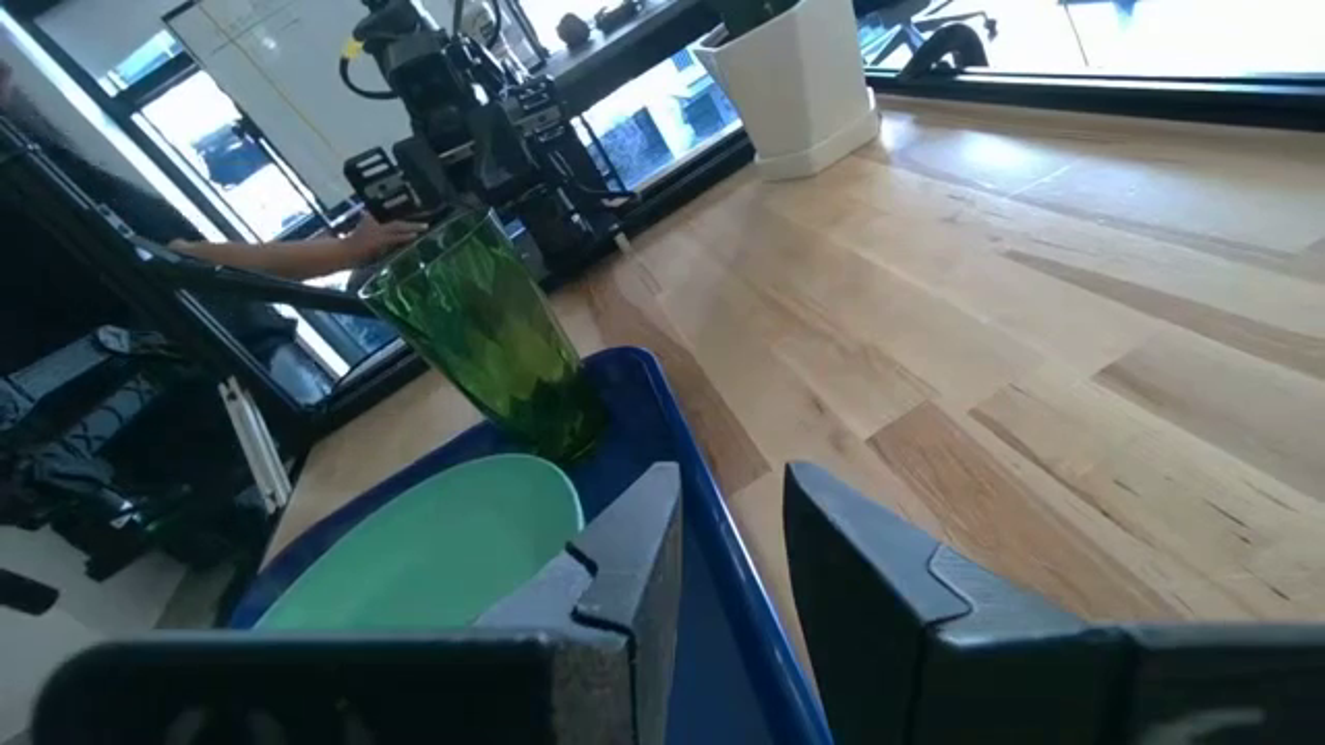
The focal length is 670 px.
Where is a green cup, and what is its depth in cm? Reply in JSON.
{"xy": [452, 290], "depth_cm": 38.6}
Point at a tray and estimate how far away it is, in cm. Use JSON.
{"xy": [742, 700], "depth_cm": 25.7}
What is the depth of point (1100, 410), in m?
0.28
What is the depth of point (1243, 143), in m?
0.36
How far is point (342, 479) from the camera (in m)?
0.64
